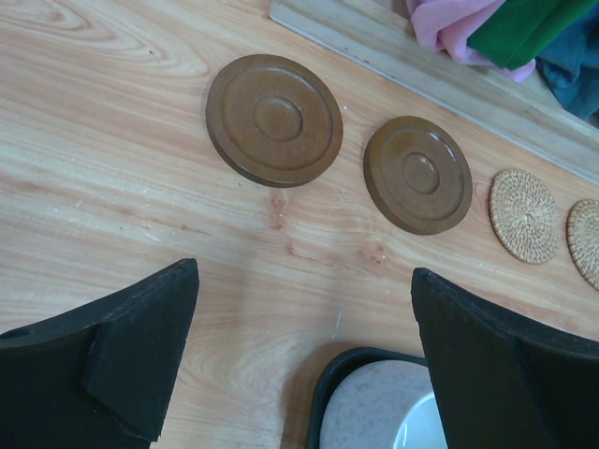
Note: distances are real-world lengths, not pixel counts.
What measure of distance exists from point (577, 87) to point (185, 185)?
1.467 ft

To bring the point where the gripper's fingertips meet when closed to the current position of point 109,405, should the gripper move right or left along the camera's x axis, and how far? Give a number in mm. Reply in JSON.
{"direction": "left", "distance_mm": 45}

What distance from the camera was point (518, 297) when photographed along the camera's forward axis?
34.2 cm

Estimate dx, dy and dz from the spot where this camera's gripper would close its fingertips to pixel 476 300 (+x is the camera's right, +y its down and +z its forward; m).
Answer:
(0.050, 0.002, -0.045)

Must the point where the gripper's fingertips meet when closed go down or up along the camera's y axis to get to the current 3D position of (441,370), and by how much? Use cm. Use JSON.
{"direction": "down", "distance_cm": 2.7}

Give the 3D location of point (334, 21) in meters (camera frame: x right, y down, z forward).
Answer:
(0.024, -0.171, 0.300)

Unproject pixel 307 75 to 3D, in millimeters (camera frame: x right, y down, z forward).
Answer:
(2, -126, 300)

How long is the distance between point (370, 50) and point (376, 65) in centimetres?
1.8

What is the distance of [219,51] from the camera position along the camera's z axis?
28.8 cm

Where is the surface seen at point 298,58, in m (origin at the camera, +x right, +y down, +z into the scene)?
(-0.006, -0.147, 0.315)

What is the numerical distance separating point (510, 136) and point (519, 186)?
0.056 metres

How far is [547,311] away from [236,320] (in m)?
0.302

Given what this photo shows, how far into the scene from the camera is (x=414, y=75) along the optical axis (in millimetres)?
335

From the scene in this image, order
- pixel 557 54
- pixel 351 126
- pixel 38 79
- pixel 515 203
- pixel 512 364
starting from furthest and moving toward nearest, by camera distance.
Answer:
pixel 557 54 → pixel 515 203 → pixel 351 126 → pixel 38 79 → pixel 512 364

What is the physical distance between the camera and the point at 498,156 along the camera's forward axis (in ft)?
1.243

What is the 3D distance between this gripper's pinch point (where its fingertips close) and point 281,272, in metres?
0.117

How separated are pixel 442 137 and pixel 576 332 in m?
0.237

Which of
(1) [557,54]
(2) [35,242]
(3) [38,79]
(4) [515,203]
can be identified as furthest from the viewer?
(1) [557,54]

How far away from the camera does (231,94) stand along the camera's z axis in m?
0.273

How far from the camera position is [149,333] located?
104mm

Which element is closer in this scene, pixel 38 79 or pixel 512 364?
pixel 512 364

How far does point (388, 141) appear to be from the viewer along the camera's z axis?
0.318 m

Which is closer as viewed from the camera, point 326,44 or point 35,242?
point 35,242

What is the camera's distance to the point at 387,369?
0.220m

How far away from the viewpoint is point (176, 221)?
246 millimetres

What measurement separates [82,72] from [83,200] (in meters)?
0.091

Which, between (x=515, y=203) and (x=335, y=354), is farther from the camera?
(x=515, y=203)
